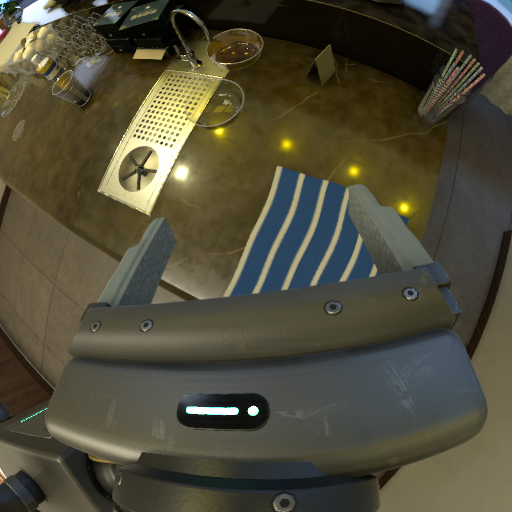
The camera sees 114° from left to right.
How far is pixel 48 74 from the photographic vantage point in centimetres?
51.5

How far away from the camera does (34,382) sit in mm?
1459

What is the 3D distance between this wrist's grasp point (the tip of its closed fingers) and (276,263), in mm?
360

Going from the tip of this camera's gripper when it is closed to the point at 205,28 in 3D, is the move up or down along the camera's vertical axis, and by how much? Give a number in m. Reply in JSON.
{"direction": "up", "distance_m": 0.422}

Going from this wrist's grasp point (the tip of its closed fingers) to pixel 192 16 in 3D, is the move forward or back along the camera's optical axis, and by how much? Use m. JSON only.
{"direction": "forward", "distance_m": 0.182}

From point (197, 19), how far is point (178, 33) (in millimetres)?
123

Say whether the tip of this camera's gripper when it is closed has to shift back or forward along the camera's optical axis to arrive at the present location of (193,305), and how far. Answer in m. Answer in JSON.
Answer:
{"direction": "back", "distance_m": 0.081}

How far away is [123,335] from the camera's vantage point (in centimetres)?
6.4

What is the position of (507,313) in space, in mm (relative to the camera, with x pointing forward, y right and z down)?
(966, 1478, 338)

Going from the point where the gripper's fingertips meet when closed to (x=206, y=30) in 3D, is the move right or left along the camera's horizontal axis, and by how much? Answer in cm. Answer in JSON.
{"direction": "left", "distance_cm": 9.8}

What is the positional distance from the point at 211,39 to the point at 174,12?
10.7 cm

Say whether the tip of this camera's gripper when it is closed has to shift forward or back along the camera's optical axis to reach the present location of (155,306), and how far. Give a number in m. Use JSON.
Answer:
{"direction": "back", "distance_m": 0.079}

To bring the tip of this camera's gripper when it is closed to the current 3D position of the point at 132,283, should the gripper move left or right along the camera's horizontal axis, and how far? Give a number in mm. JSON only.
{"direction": "left", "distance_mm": 57}

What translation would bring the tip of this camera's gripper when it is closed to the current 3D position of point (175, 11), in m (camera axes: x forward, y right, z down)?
(0.183, -0.163, -0.470)

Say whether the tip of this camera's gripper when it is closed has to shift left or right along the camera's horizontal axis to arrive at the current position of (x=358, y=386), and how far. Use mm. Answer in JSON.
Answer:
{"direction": "right", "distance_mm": 19}

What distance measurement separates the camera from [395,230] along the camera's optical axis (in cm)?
9.6

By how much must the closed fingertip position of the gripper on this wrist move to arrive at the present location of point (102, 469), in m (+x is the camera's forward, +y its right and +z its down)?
(0.036, -0.178, 0.273)

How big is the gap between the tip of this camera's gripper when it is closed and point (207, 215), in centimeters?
39.8

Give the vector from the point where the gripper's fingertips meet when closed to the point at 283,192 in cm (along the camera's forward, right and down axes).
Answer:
(35.9, 5.6, -10.4)
